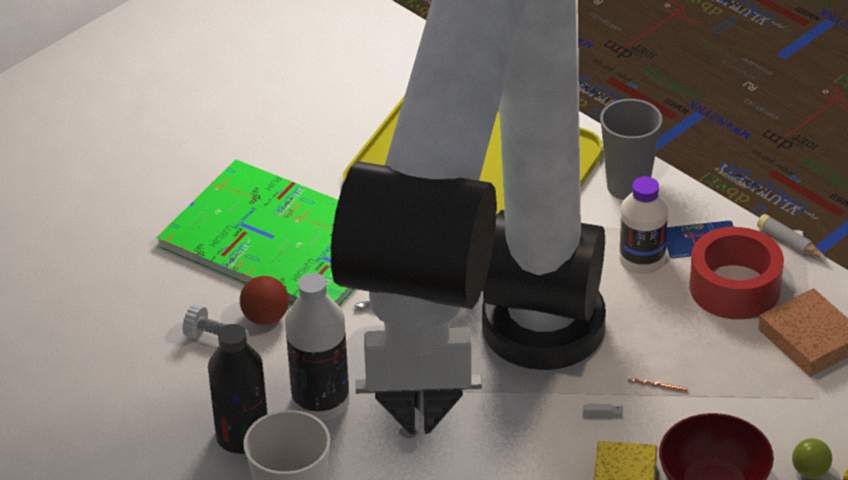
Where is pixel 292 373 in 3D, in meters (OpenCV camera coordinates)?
(-0.143, 0.145, 2.649)

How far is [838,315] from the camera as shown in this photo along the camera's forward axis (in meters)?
2.75

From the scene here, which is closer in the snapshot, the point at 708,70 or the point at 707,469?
the point at 707,469

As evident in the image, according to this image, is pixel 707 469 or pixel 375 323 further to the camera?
pixel 375 323

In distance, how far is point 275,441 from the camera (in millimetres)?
2565

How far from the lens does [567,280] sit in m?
2.65

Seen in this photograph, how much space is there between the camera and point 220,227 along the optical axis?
9.495ft

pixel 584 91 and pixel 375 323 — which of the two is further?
pixel 584 91

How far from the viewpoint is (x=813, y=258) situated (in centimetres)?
285.3

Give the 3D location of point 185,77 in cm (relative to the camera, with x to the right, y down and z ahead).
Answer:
(-30.6, -20.8, 313.0)

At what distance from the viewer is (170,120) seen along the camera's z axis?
3067mm

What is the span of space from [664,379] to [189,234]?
59.4cm

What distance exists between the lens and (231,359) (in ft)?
8.42

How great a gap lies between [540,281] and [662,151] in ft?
5.59

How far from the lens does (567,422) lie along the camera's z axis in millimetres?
2668

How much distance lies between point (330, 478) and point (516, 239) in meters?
0.33

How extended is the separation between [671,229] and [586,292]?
0.903 ft
